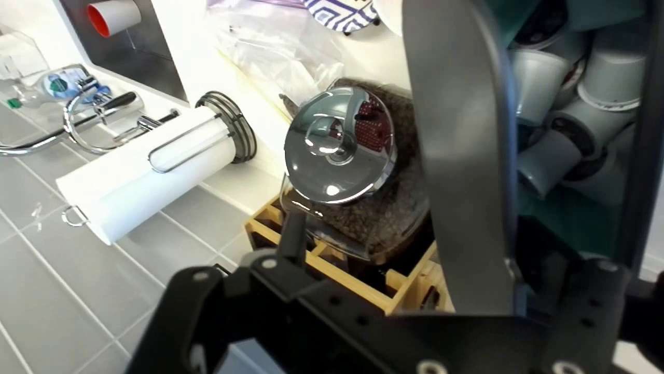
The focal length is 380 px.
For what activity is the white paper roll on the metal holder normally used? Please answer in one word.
Wiping
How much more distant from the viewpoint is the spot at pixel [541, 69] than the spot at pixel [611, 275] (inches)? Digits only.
6.2
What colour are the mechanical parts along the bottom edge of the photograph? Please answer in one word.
Black
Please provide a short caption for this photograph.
A tilted view of a counter shows a white paper roll, a lidded clear jar with dark brown contents, and a bin of small cups.
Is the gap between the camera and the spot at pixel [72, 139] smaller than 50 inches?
Yes
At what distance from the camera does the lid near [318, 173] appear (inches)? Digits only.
15.8
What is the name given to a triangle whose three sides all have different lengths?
A scalene triangle
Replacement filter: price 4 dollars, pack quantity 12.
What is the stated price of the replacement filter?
The stated price of the replacement filter is 4 dollars.
